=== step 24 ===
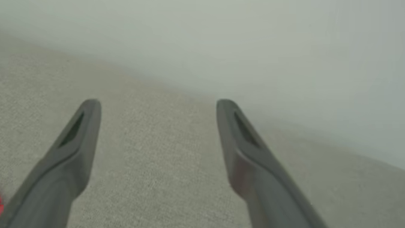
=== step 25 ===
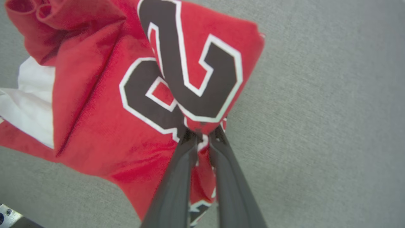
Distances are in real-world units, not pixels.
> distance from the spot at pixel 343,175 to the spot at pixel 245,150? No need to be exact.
approx. 5 inches
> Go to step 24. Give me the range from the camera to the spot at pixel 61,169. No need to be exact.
approx. 3 inches
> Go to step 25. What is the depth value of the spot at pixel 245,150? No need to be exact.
approx. 6 inches
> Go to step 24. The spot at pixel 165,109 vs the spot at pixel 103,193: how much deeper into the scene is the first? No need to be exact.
approx. 5 inches
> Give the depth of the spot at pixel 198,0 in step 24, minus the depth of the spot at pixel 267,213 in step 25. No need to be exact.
16 inches
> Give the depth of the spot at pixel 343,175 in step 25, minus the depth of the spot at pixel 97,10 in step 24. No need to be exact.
-18 inches
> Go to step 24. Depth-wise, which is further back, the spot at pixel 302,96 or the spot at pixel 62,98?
the spot at pixel 302,96
